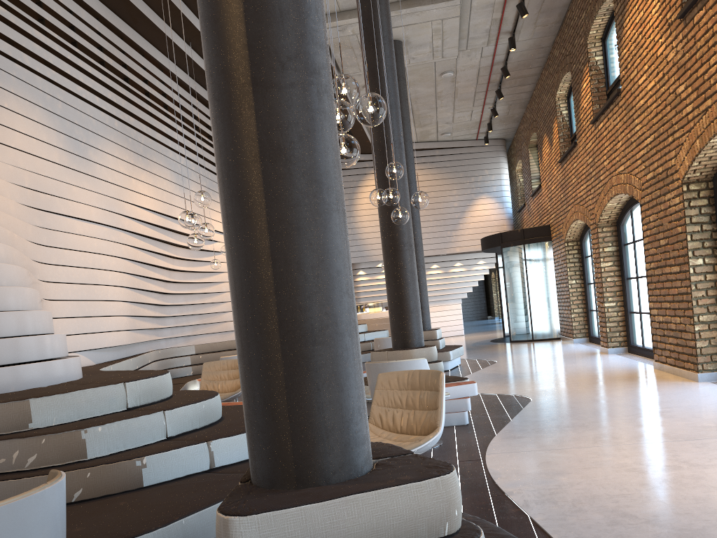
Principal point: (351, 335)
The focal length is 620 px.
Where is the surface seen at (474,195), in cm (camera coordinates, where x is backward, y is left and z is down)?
(-1944, -388, -443)

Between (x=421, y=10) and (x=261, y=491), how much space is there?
407 inches

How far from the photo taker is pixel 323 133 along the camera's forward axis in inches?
69.1

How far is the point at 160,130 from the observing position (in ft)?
29.9

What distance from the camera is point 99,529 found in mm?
2643

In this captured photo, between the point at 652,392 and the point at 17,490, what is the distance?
5.98 meters

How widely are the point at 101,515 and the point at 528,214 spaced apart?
1701 centimetres

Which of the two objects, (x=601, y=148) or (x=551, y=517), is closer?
(x=551, y=517)

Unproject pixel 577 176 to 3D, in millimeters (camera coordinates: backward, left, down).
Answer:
(-11600, -4246, -2998)

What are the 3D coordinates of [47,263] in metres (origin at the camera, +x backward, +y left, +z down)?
(-6.12, 3.01, -0.72)

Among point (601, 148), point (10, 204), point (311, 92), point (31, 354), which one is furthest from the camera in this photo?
point (601, 148)

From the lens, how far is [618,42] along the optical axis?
8.45 meters

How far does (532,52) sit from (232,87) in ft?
42.4

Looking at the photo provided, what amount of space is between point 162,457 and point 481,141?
18.1m

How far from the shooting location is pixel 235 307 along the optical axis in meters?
1.80

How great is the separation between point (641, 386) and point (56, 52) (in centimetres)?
746

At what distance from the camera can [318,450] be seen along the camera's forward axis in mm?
1723

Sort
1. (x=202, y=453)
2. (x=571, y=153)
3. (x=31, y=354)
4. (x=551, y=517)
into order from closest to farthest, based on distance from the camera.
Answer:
(x=551, y=517)
(x=202, y=453)
(x=31, y=354)
(x=571, y=153)

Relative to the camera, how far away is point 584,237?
42.5 feet

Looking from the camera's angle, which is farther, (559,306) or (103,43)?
(559,306)

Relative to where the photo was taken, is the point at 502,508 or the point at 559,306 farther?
the point at 559,306

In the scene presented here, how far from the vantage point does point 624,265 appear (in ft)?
34.0

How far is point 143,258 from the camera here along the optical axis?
8.44 m
